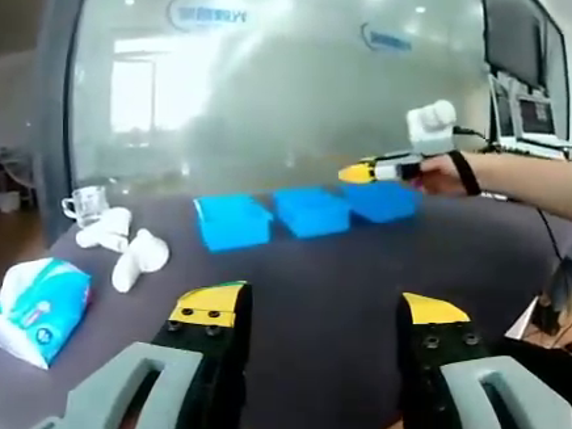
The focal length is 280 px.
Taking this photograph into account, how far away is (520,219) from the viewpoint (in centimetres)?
48.9

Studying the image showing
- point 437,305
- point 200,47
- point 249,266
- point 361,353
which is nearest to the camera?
point 437,305

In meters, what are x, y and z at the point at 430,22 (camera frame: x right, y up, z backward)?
(0.606, 0.808, -0.860)

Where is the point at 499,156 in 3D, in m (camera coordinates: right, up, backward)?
(0.298, 0.071, -0.301)

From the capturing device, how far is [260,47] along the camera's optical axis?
69.0 cm

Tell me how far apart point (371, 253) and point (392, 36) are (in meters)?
0.86

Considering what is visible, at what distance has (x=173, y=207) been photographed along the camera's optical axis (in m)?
0.68

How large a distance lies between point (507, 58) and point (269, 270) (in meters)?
0.95

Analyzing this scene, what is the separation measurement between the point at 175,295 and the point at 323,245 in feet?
0.85

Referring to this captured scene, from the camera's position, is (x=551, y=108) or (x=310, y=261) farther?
(x=551, y=108)

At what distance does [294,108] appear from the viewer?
789mm

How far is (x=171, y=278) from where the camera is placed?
36.8 centimetres

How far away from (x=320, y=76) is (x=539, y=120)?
1.23 meters

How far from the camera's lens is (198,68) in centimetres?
65.4

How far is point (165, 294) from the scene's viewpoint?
0.33 m

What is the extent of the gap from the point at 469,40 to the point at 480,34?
16.1 cm

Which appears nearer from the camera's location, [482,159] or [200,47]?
[482,159]

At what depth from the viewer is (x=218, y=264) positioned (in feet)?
1.37

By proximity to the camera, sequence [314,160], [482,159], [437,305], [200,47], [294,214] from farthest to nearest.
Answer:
1. [314,160]
2. [200,47]
3. [294,214]
4. [482,159]
5. [437,305]

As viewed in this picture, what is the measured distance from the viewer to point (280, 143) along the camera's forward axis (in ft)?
2.66

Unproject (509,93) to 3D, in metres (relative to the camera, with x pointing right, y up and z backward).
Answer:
(0.935, 0.478, -0.805)

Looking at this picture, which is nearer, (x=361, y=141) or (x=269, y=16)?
(x=269, y=16)

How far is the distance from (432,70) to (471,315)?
3.516 feet
